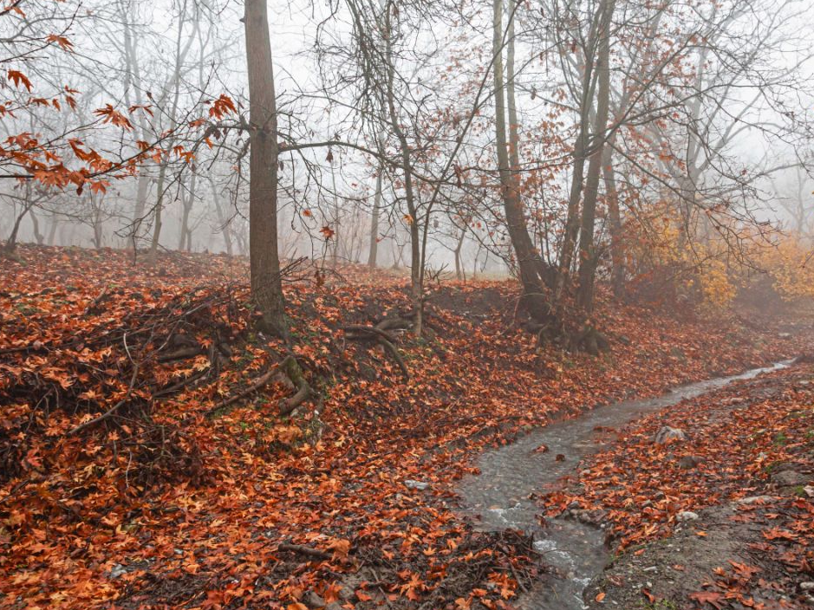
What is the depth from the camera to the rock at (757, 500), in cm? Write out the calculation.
Opposite edges: (737, 501), (777, 498)
True size parallel to the image plane ≈ 38.4 cm
Apparent size = sqrt((777 - 737)^2 + (501 - 498)^2) = 40 px
Focal length ≈ 510 px
Depth = focal length * true size / apparent size = 510 * 38.4 / 40 = 489.6 cm
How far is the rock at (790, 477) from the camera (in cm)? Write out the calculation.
Opposite edges: (771, 479), (808, 477)
True size parallel to the image plane ≈ 37.7 cm
Apparent size = sqrt((808 - 771)^2 + (479 - 477)^2) = 37 px
Depth = focal length * true size / apparent size = 510 * 37.7 / 37 = 519.6 cm
